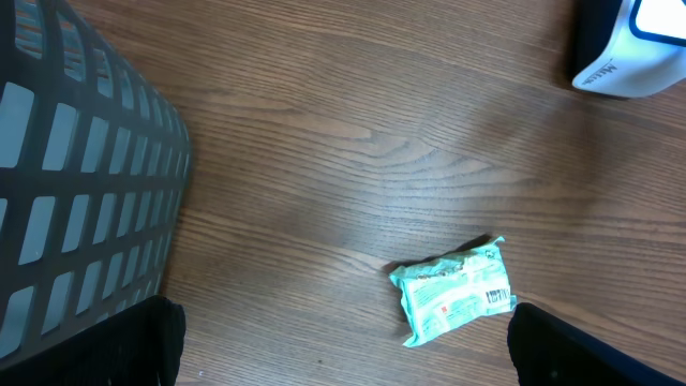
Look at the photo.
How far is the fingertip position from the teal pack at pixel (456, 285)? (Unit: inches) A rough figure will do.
11

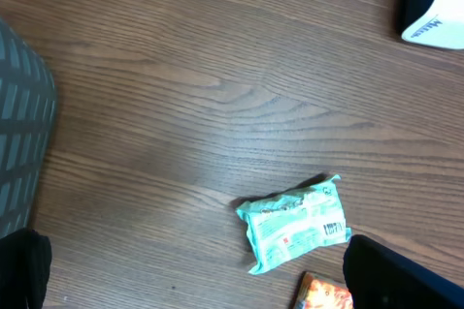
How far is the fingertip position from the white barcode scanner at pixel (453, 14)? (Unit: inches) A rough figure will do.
14

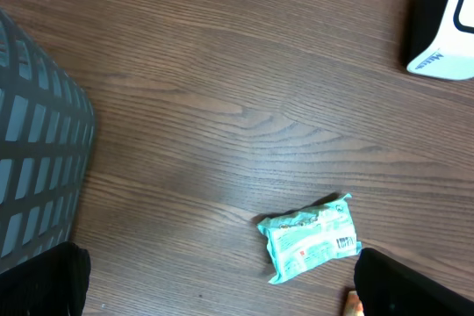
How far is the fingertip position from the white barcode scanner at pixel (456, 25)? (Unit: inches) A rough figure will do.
14

